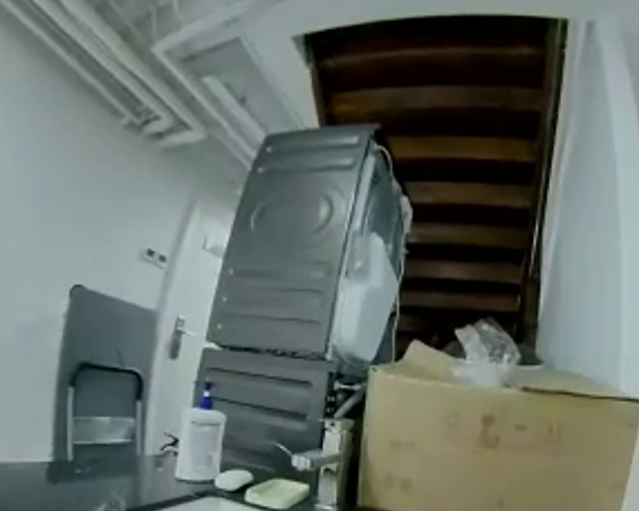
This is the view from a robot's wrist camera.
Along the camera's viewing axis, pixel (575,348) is 39.2 inches out.
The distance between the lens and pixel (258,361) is 43.6 inches.
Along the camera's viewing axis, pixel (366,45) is 73.3 inches out.
